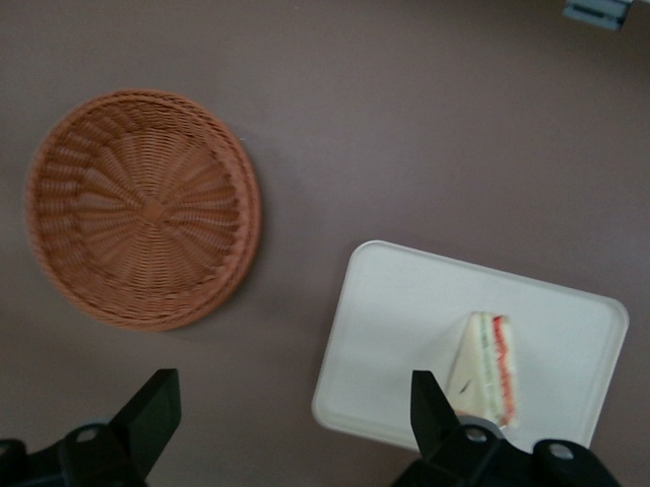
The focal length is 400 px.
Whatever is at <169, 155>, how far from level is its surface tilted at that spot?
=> about 1°
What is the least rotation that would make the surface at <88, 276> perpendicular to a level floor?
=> about 36°
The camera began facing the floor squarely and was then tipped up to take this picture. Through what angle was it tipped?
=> about 4°
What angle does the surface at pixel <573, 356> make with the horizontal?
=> about 0°
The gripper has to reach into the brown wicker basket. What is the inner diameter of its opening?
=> about 27.3 centimetres
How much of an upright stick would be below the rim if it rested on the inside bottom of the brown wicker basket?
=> about 4.5 centimetres
